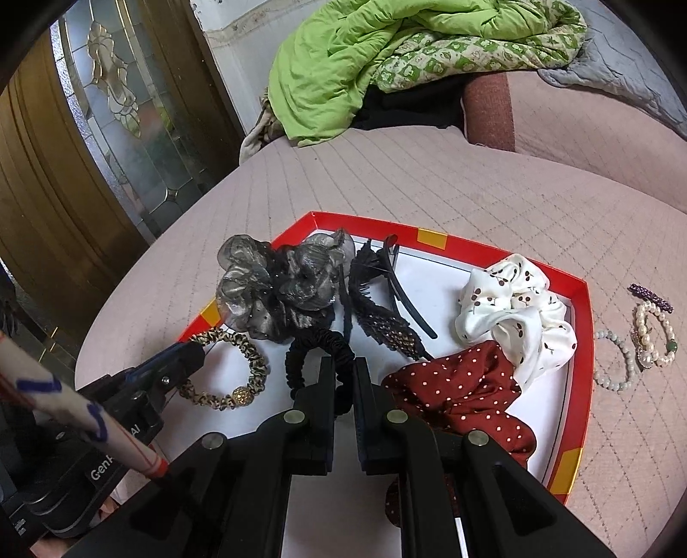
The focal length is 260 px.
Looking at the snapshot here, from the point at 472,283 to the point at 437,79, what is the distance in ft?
1.741

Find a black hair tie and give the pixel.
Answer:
(318,344)

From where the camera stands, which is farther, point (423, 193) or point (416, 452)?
point (423, 193)

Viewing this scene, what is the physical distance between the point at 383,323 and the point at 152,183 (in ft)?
3.148

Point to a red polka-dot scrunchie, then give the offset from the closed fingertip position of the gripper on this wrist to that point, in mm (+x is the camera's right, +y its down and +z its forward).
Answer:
(464, 386), offset (58, 7, -19)

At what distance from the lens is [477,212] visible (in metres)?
0.260

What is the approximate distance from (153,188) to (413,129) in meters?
0.844

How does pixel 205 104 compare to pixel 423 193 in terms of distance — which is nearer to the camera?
pixel 423 193

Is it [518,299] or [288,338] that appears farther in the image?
[288,338]

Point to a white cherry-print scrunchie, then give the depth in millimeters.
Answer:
(511, 301), 139 millimeters

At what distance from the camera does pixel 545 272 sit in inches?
6.13

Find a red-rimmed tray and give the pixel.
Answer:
(584, 335)

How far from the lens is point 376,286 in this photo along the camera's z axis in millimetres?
199

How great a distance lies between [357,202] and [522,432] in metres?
0.299

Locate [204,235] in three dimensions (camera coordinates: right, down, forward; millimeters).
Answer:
(-218, -98, 377)

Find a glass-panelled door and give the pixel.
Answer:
[116,107]

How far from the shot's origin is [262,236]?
0.319 m

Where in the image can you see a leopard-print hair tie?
(223, 378)

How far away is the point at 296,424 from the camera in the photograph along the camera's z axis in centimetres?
7.1

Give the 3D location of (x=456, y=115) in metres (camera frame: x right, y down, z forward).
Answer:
(0.264, -0.410, 0.453)

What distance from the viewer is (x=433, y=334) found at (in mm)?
168

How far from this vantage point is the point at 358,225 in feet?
0.801

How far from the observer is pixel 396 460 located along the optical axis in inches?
2.48
